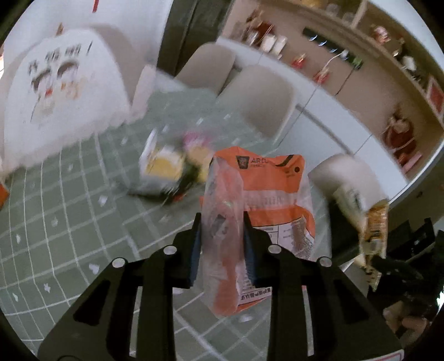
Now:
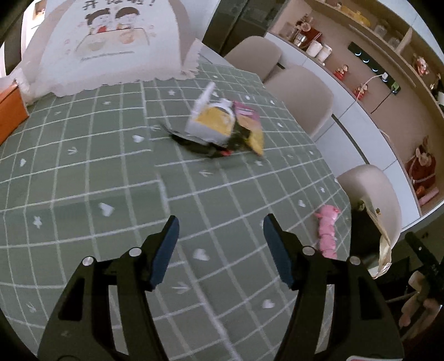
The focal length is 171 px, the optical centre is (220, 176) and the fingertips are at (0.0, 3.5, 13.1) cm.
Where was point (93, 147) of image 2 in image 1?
[69, 216]
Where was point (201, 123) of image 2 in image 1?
[151, 175]
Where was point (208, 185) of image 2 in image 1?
[169, 229]
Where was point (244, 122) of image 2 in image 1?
[195, 155]
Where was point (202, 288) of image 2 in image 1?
[182, 316]
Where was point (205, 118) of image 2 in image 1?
[153, 168]
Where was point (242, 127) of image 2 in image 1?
[192, 163]
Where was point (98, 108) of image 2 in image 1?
[64, 174]
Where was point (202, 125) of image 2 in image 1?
[153, 176]
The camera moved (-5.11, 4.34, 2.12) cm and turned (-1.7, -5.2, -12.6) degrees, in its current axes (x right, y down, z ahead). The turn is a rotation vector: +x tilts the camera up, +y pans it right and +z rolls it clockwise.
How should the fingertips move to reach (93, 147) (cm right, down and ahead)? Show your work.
In image 1: (69, 216)
Lens distortion: too large to triangulate
Depth ≈ 17.7 cm
Right of the camera ≈ -16.7 cm
Down from the camera ≈ -3.9 cm
From the fingertips = (right, down, depth) - fingertips = (-16.7, -3.9, 17.7) - (0.0, 3.5, 13.1) = (-16.7, -7.4, 4.6) cm
Between the fingers? no
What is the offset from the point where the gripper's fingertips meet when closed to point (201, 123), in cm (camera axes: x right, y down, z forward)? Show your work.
In image 1: (151, 175)
Lens distortion: small
Without the rotation = (151, 175) rotated by (1.7, 5.2, 12.6) degrees = (171, 157)
Disparity in y = 157 - 123 = 34 px
Pixels from centre = 157 - 176 = -19 px
Depth = (focal length × move down - pixels from centre × move ahead) / disparity = (171 × 4.34 - (-19) × 2.12) / 34 = (742.14 - (-40.28)) / 34 = 782.42 / 34 = 23.0 cm
Right of the camera ≈ -2.7 cm
Down from the camera ≈ -7.4 cm
From the fingertips = (right, down, depth) - fingertips = (-2.7, -7.4, 23.0) - (0.0, 3.5, 13.1) = (-2.7, -10.9, 9.9) cm
Between the fingers? no
